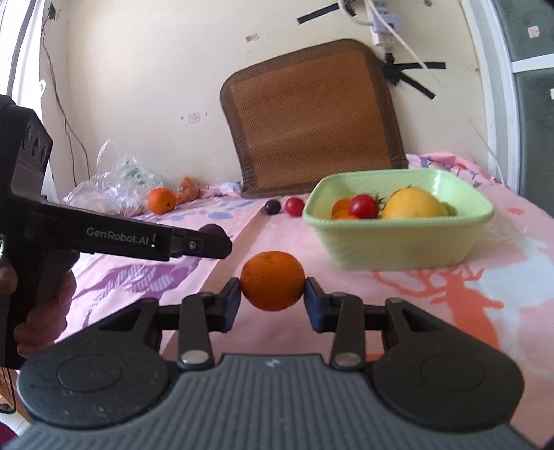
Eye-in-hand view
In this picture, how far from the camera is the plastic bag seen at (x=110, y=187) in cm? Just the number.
60.4
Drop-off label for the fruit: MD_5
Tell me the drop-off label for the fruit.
The drop-off label for the fruit is MD_5.
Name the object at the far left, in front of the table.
It is a black handheld device with a long barrel-like arm, gripped by a hand.
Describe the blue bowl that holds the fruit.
The bowl holding the fruit is pale green, not blue.
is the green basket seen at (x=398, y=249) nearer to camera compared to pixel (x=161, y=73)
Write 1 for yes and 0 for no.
1
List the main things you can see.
I can see a table with a patterned pink cloth, a pale green bowl of fruit, round orange fruits, a clear plastic bag, a brown panel, a black handheld device with a hand on it, and black gripper parts.
